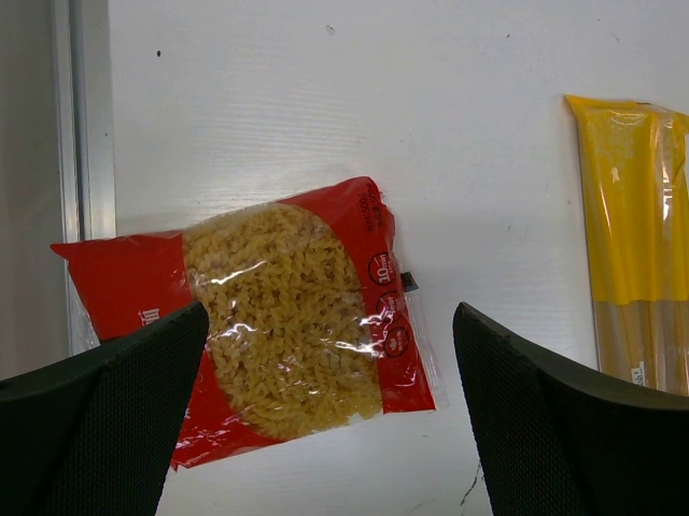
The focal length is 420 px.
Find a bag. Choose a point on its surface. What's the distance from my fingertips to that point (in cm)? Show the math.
Where the fingertips would meet: at (327, 309), depth ≈ 14.9 cm
Bag: at (312, 346), depth ≈ 27.6 cm
Ahead = object depth − fingertip depth = 27.6 − 14.9 = 12.7 cm
Right of the fingertips ≈ -1.5 cm
Down from the fingertips ≈ 3.9 cm
Distance = √(ahead² + right² + down²) = √(12.7² + (-1.5)² + 3.9²) = 13.4 cm
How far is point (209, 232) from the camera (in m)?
0.269
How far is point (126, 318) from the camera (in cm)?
25.6
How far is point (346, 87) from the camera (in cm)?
30.2
